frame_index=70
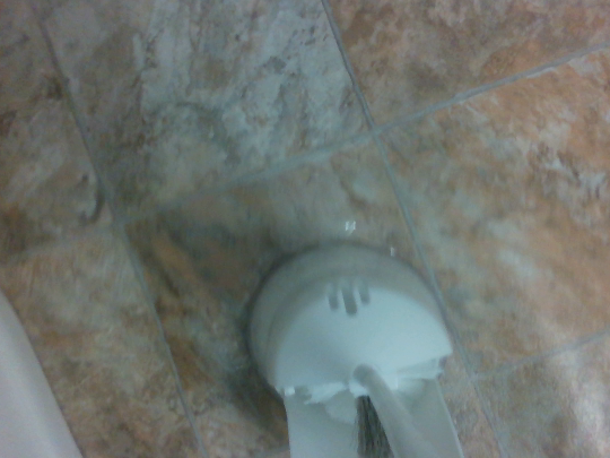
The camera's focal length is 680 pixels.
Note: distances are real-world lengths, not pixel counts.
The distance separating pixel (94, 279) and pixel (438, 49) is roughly 292mm.
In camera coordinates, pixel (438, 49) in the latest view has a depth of 484mm.
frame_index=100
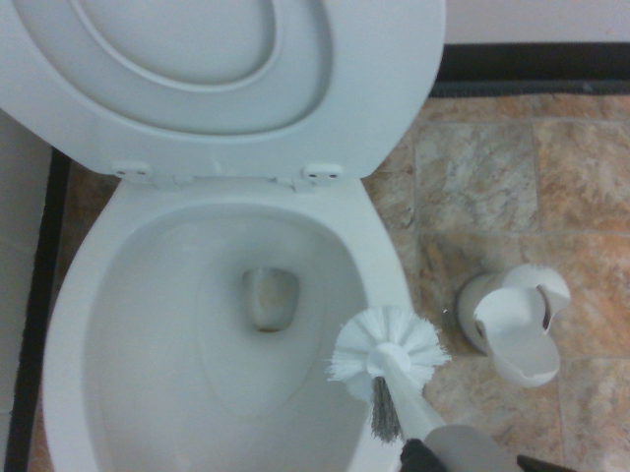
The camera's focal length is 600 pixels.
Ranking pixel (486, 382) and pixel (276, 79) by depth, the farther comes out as pixel (486, 382).
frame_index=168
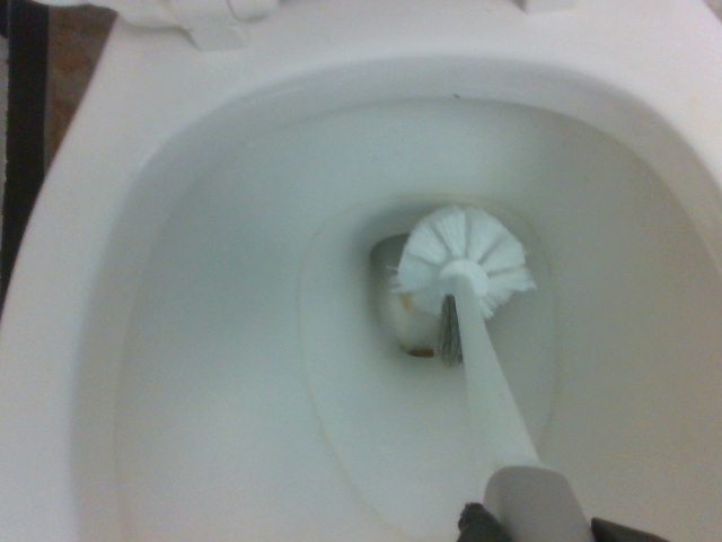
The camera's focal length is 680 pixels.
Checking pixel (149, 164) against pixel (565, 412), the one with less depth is pixel (149, 164).
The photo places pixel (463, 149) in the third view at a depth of 376mm.
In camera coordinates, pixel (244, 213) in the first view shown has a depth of 487mm.
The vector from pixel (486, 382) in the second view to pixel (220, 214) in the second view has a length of 495mm.
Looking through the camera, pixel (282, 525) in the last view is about 378mm away.
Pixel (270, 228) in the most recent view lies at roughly 384mm from the camera.
